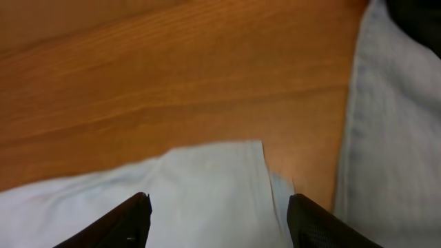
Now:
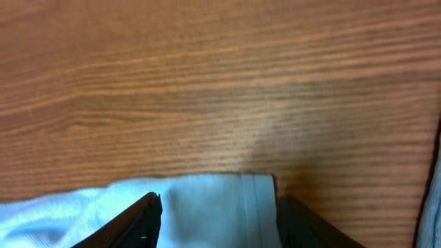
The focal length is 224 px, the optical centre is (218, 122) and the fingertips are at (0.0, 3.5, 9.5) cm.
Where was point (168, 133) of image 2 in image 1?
[201, 125]
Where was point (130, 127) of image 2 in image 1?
[177, 123]
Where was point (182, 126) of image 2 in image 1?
[209, 121]
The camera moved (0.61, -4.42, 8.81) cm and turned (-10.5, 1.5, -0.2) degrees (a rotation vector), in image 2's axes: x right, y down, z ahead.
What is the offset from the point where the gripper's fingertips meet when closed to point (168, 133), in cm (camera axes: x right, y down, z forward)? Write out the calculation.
In image 1: (201, 125)
Lens distortion: small
Corrected for the turn = (201, 125) rotated by (10.5, -1.5, 0.2) degrees = (195, 83)
Disparity in y = 83 - 133 = -50 px
Pixels from centre = 83 - 122 = -39 px
Depth = (focal length * move down - pixels from centre * move ahead) / disparity = (224 * (-4.42) - (-39) * 8.81) / (-50) = (-990.08 - (-343.59)) / (-50) = -646.49 / (-50) = 12.9 cm
Right of the camera = (x - centre x) * depth / focal length = (168 - 218) * 12.9 / 224 = -2.9 cm
Down from the camera = (y - centre y) * depth / focal length = (133 - 122) * 12.9 / 224 = 0.6 cm
Offset = (right, down, depth) - fingertips = (-2.9, 0.6, 12.9) - (0.0, 3.5, 9.5) = (-2.9, -2.9, 3.4) cm
Between the fingers? no
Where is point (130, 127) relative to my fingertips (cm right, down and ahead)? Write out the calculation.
In image 1: (177, 123)
Lens distortion: small
Corrected for the turn = (177, 123) rotated by (10.5, -1.5, 0.2) degrees = (170, 81)
Disparity in y = 81 - 127 = -46 px
Pixels from centre = 81 - 122 = -41 px
Depth = (focal length * move down - pixels from centre * move ahead) / disparity = (224 * (-4.42) - (-41) * 8.81) / (-46) = (-990.08 - (-361.21)) / (-46) = -628.87 / (-46) = 13.7 cm
Right of the camera = (x - centre x) * depth / focal length = (130 - 218) * 13.7 / 224 = -5.4 cm
Down from the camera = (y - centre y) * depth / focal length = (127 - 122) * 13.7 / 224 = 0.3 cm
Offset = (right, down, depth) - fingertips = (-5.4, 0.3, 13.7) - (0.0, 3.5, 9.5) = (-5.4, -3.2, 4.2) cm
Between the fingers? no
